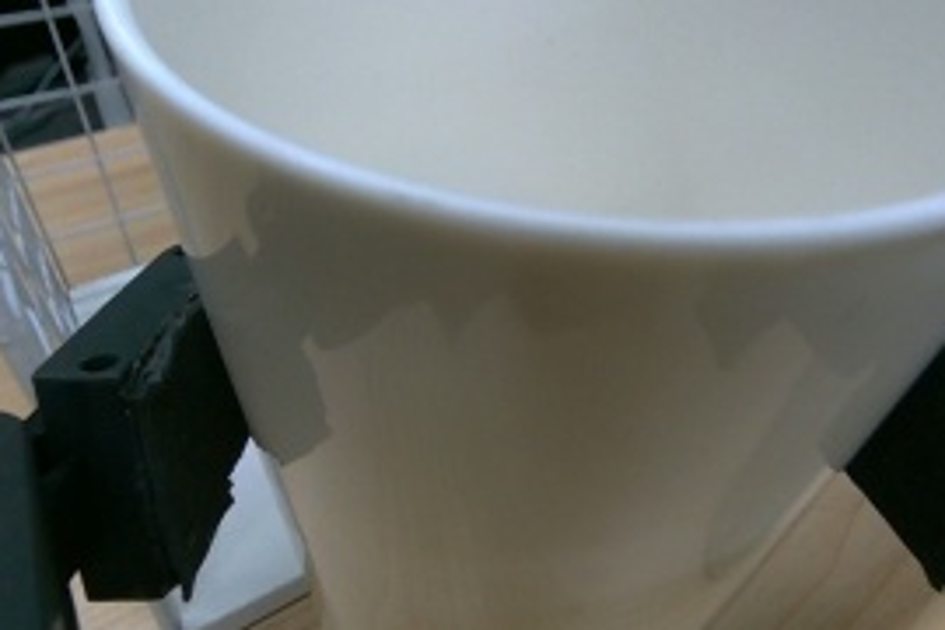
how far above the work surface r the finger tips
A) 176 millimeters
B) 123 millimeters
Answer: B
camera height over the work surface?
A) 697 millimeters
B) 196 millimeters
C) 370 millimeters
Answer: B
